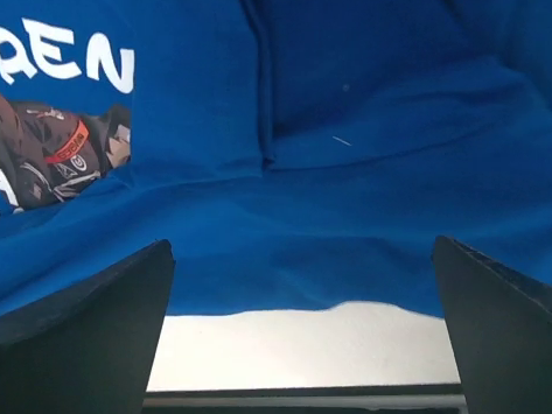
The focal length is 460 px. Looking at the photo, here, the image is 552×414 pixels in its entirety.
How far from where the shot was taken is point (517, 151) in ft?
0.581

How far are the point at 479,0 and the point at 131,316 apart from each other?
0.150 m

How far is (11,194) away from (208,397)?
0.242m

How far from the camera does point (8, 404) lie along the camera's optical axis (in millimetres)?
71

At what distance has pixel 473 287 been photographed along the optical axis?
0.366 feet

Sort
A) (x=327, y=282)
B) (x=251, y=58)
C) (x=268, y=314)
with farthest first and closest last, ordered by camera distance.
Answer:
1. (x=268, y=314)
2. (x=327, y=282)
3. (x=251, y=58)

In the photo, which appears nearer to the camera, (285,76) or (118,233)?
(285,76)

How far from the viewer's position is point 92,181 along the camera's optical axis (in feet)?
0.930

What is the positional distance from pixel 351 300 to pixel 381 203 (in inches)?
2.71

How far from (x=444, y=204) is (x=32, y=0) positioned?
0.223m

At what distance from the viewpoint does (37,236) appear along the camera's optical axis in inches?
12.51

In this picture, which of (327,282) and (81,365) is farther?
(327,282)

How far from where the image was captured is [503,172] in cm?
18.2

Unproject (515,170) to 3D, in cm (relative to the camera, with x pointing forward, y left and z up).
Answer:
(18.0, -10.0, 1.5)

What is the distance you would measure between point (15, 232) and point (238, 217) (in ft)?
0.598

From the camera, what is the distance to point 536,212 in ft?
0.593

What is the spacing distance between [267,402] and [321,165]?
0.261 metres

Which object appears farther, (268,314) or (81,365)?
(268,314)

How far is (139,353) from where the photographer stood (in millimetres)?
122

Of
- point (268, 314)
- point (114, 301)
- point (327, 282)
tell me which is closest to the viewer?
point (114, 301)

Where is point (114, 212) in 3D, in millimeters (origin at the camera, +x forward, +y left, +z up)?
(282, 98, -3)

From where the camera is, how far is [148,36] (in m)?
0.191

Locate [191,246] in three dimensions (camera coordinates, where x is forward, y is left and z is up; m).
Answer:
(0.281, 0.051, -0.024)
